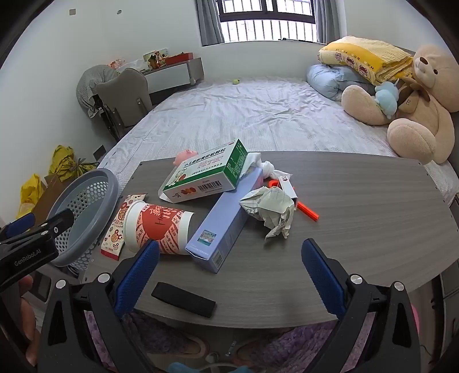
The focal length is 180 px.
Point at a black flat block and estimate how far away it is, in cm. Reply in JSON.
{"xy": [184, 298], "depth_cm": 15.8}
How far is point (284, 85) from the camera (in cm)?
112.7
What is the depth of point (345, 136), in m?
0.556
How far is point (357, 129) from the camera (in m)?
0.599
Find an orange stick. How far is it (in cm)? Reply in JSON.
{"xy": [308, 211], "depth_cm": 23.3}
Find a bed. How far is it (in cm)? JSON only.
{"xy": [258, 115], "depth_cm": 71.6}
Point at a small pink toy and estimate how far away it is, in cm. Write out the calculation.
Position in the image: (184, 156)
Edges: (173, 162), (193, 150)
Size in the image = sqrt((193 - 173)**2 + (162 - 150)**2) = 23 px
True size ~ 4.5 cm
Distance from the camera = focal length * true size / size in the image = 180 * 4.5 / 23 = 35.2 cm
